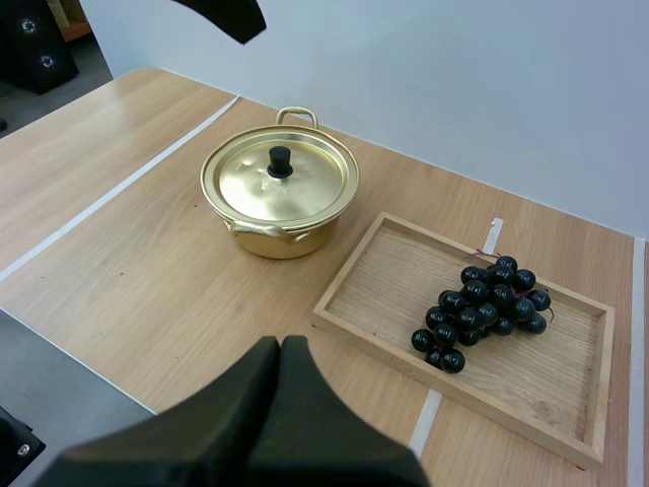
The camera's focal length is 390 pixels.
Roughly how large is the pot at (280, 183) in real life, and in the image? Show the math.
Actual size ≈ 16.3 cm
Opposite edges: (246, 132), (326, 242)
Size in pixels = √((326 − 246)² + (242 − 132)²) = 136 px
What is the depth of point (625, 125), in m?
0.411
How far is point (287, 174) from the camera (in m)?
0.416
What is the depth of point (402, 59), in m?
0.479
